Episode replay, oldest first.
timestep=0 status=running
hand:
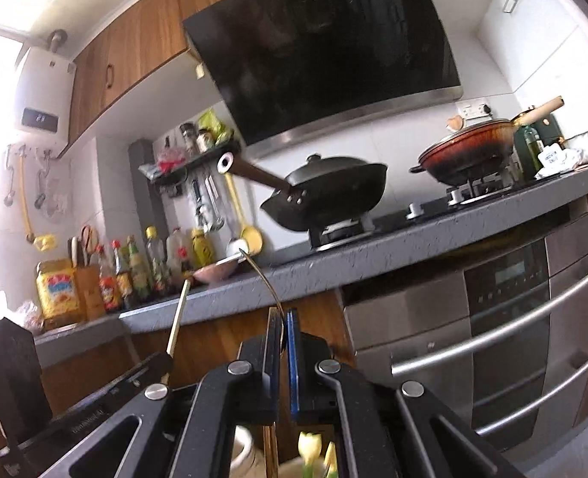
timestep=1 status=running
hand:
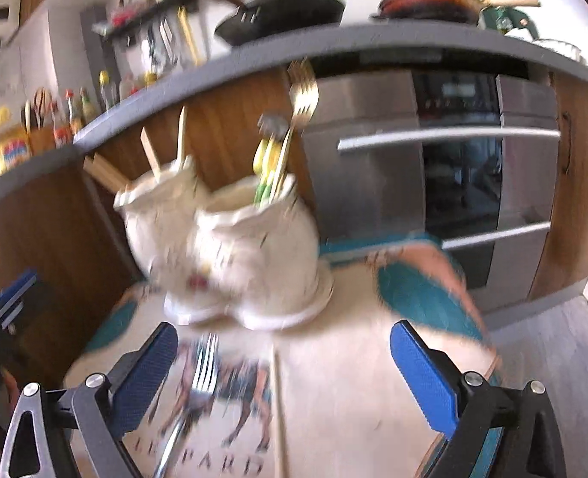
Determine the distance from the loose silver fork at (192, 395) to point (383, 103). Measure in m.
Roughly 0.463 m.
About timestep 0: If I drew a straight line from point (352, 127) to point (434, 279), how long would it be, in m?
About 0.752 m apart.
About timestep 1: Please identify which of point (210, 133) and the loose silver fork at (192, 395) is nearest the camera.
The loose silver fork at (192, 395), I think.
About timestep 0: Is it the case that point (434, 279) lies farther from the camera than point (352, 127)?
No.
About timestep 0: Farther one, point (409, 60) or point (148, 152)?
It would be point (148, 152).
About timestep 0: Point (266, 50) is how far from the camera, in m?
It's roughly 0.739 m from the lens.
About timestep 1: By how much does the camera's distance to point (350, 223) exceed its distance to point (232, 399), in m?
Point (350, 223) is farther by 0.317 m.
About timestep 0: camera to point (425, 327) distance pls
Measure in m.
0.361 m from the camera.
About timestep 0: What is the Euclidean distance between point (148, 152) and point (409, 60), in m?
Around 1.197 m, point to point.
